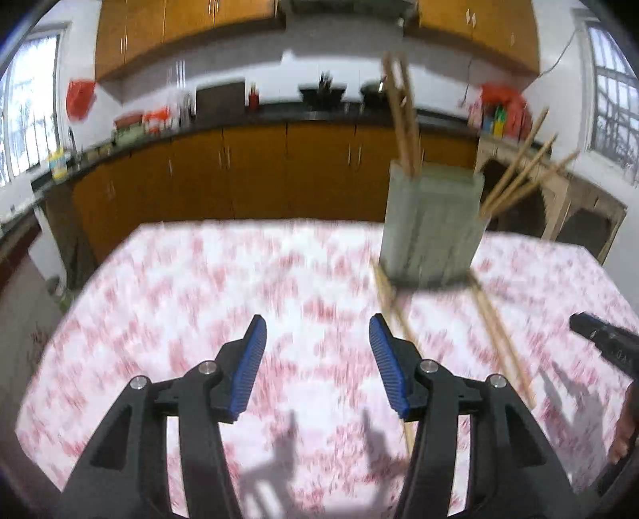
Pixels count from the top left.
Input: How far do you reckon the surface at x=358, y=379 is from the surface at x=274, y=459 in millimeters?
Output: Around 105 mm
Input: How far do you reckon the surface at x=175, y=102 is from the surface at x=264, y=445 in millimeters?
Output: Around 2235 mm
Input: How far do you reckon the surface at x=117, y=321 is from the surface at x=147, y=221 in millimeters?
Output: Around 1724 mm
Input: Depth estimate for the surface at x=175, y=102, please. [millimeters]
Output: Around 1439 mm
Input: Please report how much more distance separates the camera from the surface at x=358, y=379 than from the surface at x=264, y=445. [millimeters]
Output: Around 52 mm
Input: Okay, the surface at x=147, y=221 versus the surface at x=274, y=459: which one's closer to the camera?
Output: The surface at x=274, y=459
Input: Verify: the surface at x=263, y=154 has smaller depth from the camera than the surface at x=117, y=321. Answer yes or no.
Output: No
